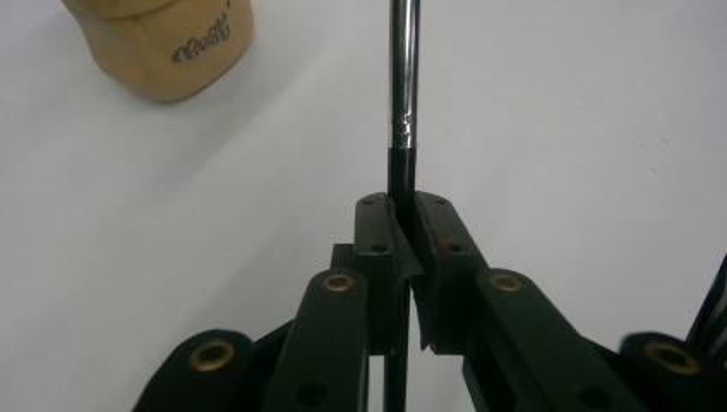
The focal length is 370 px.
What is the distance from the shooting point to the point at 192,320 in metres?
0.18

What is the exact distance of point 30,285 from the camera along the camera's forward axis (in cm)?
17.6

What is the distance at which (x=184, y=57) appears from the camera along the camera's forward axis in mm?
182

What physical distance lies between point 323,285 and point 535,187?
0.574ft

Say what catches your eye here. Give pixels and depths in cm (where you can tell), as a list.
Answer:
- brush (403, 78)
- cup (162, 43): 16.9 cm

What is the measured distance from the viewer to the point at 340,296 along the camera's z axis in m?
0.07

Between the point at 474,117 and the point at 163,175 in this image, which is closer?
the point at 163,175

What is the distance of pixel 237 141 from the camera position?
20.4 centimetres

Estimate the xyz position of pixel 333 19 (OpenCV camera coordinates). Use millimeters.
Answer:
(-19, -116, 230)

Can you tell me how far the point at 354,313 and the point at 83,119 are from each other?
21.5cm

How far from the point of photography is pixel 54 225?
0.608 feet

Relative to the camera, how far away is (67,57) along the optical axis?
211 mm

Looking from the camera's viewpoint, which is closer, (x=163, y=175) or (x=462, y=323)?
(x=462, y=323)

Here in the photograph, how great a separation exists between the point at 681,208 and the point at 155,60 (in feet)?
0.97

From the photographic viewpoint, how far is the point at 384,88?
22.0 cm

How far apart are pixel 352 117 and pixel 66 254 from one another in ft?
0.53

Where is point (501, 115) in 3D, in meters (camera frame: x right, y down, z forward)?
(0.082, -0.054, 0.221)

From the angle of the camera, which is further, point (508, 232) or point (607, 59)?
point (607, 59)
